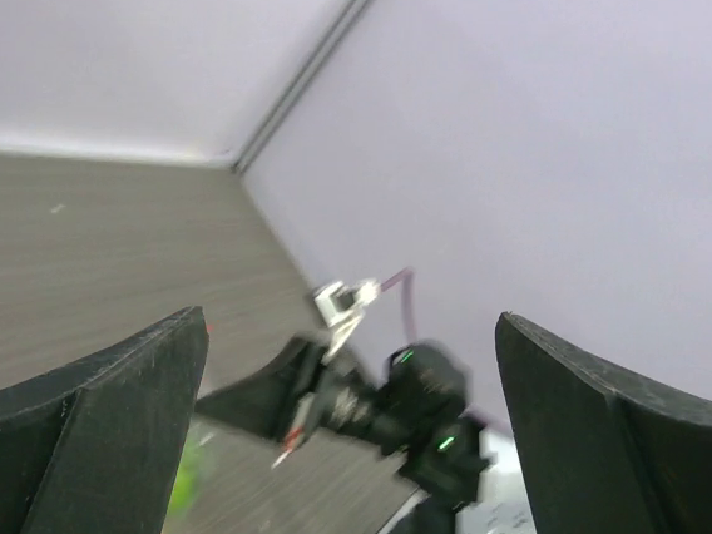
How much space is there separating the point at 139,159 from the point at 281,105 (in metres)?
0.300

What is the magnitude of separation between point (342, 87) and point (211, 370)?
0.572 metres

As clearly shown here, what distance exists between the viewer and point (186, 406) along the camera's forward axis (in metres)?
0.132

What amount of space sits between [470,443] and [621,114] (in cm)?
52.2

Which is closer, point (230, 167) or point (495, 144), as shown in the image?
point (495, 144)

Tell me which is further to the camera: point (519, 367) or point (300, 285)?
point (300, 285)

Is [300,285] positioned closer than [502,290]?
No

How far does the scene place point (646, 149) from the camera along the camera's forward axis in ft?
2.239

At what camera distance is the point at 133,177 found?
2.663 ft

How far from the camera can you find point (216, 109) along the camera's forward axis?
913mm

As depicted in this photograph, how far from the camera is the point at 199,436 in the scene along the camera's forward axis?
591mm

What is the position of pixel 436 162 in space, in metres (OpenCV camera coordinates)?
(0.139, -0.180, 0.846)

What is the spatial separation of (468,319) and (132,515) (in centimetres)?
78.8

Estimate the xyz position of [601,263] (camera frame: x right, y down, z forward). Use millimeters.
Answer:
(367, -5, 731)

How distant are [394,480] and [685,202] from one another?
0.580 m

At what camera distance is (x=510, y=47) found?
0.760 m

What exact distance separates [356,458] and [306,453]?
0.306ft

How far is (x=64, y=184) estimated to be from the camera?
0.706 m

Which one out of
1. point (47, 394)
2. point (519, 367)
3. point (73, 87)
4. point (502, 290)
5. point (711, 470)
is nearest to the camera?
point (711, 470)

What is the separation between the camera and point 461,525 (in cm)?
54.4

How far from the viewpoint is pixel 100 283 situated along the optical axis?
2.099ft

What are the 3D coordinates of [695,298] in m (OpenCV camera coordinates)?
(0.470, 0.044, 0.674)

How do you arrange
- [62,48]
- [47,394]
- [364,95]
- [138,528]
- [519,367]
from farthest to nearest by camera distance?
[364,95], [62,48], [519,367], [138,528], [47,394]
